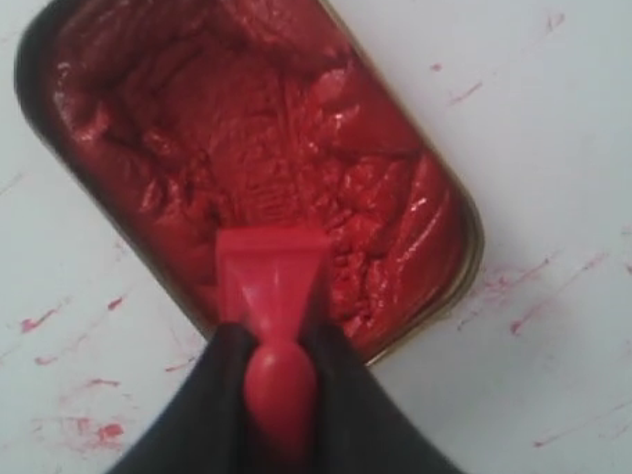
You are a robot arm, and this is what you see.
For this image, is the camera closer to pixel (115, 60) or not, when compared with pixel (521, 349)? Answer yes or no.
yes
I want to know how far pixel (27, 415) is from the camera. Round it.
0.21 meters
Where along the depth axis is pixel (20, 167), counting from the camera? Round it.
0.20 meters
What is the distance between the camera and pixel (592, 29)? Round it.
0.20 meters
